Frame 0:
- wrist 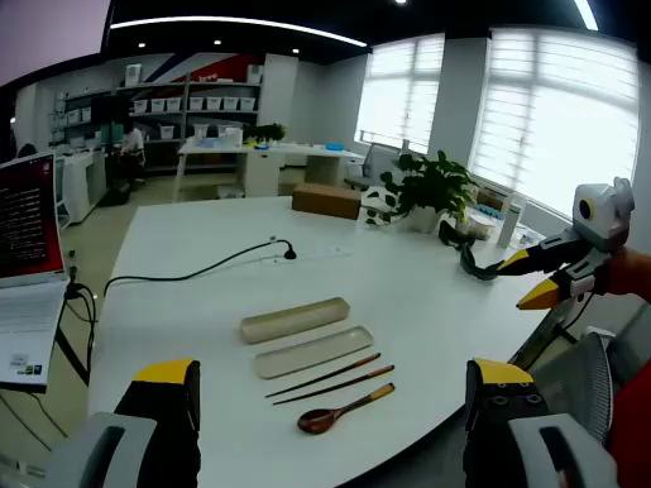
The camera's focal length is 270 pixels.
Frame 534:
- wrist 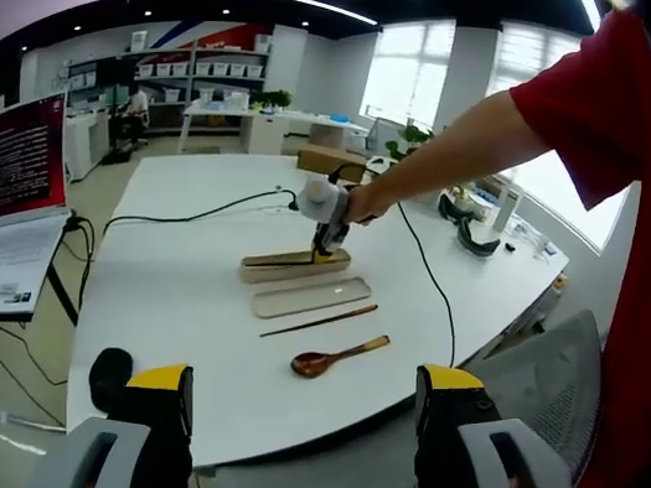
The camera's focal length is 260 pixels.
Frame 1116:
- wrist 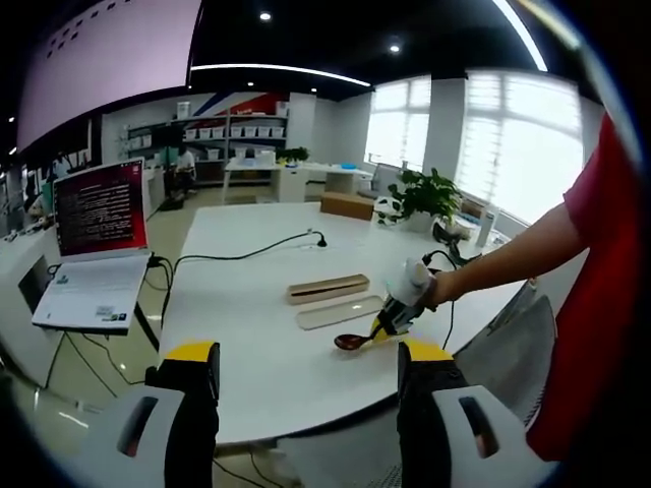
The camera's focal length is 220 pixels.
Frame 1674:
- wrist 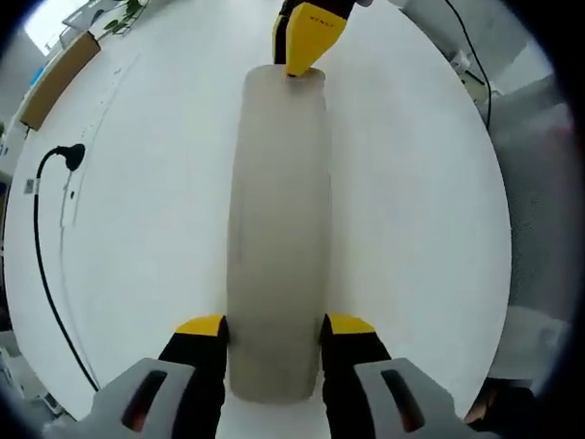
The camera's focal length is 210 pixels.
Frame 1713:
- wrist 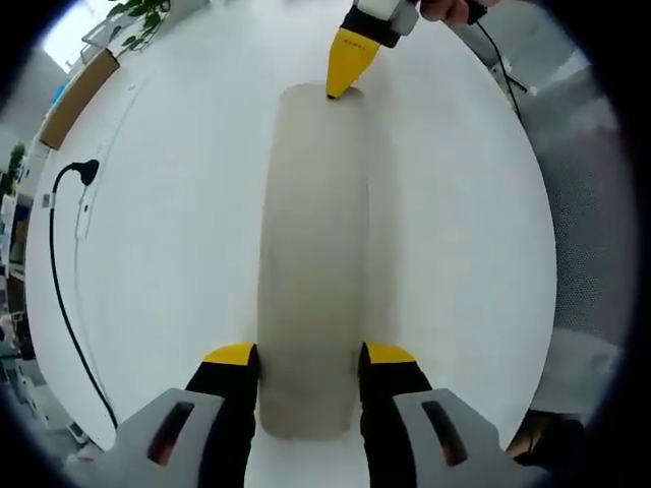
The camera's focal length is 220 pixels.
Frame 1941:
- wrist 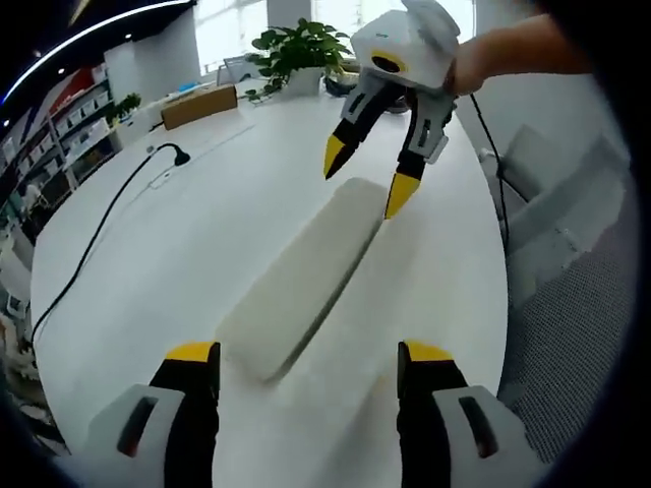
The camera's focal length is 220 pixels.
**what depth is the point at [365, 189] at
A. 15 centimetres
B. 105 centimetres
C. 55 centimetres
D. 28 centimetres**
D

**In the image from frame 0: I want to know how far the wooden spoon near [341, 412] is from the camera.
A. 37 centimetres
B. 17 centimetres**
A

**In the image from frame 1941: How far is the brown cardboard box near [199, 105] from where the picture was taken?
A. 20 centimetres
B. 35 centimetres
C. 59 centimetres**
C

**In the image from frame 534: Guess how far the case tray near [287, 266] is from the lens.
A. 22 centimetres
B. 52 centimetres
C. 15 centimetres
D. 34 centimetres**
B

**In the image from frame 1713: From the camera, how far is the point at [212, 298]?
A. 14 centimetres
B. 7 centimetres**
A

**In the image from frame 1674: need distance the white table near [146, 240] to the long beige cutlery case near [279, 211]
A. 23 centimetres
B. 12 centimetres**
B

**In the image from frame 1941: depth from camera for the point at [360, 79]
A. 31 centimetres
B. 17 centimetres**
B

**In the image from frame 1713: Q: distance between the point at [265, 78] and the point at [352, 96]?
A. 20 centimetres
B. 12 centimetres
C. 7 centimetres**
B

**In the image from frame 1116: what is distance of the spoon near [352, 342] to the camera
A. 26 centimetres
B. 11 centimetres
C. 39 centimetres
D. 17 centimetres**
C

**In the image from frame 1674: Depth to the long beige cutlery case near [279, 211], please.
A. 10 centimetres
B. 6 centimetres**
A

